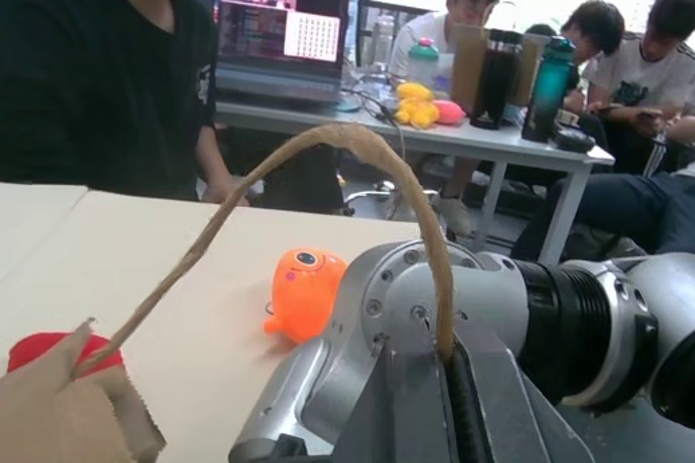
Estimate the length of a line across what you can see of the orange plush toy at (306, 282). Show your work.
Physical span ~ 8.0 cm
Endpoints: (289, 337), (317, 250)
Span in the image = sqrt((317 - 289)**2 + (337 - 250)**2) = 91 px
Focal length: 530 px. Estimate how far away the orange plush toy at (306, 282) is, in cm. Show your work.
Distance = focal length * physical span / span in the image = 530 * 8.0 / 91 = 46.6 cm
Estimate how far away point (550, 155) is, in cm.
104.1
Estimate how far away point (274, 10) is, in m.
1.168
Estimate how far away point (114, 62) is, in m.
0.817
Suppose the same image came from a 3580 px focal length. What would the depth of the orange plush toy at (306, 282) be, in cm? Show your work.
Distance = focal length * physical span / span in the image = 3580 * 8.0 / 91 = 314.7 cm
